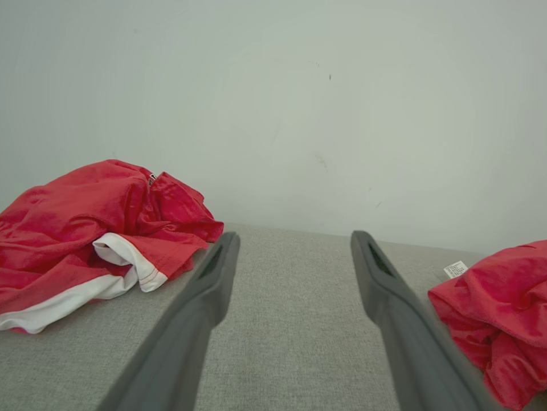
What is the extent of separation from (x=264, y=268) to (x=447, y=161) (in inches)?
20.79

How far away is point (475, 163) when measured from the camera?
61.8 cm

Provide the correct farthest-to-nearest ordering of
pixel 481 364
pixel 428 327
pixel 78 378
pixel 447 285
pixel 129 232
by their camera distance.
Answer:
pixel 129 232
pixel 447 285
pixel 481 364
pixel 78 378
pixel 428 327

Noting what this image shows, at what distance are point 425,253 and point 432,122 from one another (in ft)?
1.005

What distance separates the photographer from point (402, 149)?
1.980 feet

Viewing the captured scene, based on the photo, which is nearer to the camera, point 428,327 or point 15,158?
point 428,327

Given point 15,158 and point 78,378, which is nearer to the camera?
point 78,378

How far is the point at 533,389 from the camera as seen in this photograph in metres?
0.189

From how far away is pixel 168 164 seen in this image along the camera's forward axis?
0.601m

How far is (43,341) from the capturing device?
0.210 m

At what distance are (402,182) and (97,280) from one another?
1.997 feet

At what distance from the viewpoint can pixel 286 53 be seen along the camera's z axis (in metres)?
0.532

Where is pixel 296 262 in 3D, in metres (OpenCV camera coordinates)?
(0.029, 0.073, 0.348)

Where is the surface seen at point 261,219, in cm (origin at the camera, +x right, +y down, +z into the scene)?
(-2.8, 3.3, 65.5)

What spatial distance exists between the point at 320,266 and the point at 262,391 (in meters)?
0.177

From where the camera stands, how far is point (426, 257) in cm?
42.8

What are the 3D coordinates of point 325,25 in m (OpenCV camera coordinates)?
(0.096, -0.330, 0.516)

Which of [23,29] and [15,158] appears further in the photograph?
[15,158]

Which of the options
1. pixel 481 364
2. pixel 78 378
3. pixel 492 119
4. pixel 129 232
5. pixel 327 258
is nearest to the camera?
pixel 78 378

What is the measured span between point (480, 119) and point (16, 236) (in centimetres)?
78.0

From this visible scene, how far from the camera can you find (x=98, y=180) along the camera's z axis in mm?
301

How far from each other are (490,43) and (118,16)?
70.8 centimetres

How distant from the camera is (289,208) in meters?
0.649
